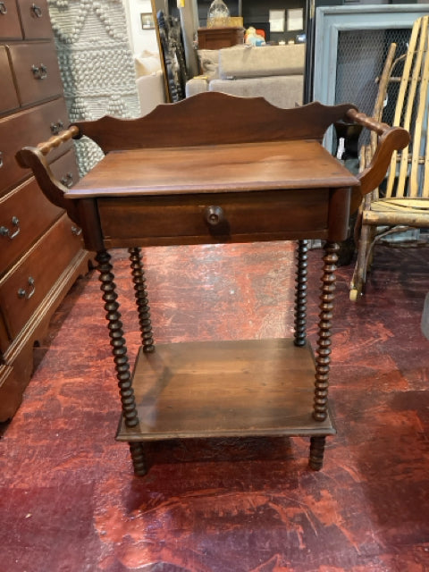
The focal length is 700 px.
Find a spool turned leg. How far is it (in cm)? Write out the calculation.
Pixel: (119, 354)
Edges: (103, 250), (140, 474)
Apparent span = √((140 − 103)² + (474 − 250)²) = 227 px
Real span ≈ 53.9 cm
Distance = focal length × real span ÷ apparent span = 700 × 53.9 ÷ 227 = 166.2 cm
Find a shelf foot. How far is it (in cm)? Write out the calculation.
Pixel: (138, 458)
Edges: (135, 442), (141, 475)
Apparent span = √((141 − 135)² + (475 − 442)²) = 34 px
Real span ≈ 8.6 cm
Distance = focal length × real span ÷ apparent span = 700 × 8.6 ÷ 34 = 177.1 cm
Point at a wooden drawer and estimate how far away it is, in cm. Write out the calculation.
Pixel: (212, 217)
Edges: (101, 221), (326, 212)
Apparent span = √((326 − 101)² + (221 − 212)²) = 225 px
Real span ≈ 48.4 cm
Distance = focal length × real span ÷ apparent span = 700 × 48.4 ÷ 225 = 150.6 cm
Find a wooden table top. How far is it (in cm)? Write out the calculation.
Pixel: (214, 169)
Edges: (69, 190), (342, 166)
Apparent span = √((342 − 69)² + (190 − 166)²) = 274 px
Real span ≈ 61.4 cm
Distance = focal length × real span ÷ apparent span = 700 × 61.4 ÷ 274 = 156.9 cm
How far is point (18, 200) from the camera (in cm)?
216.8
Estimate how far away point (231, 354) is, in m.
2.000
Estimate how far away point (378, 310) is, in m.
2.467
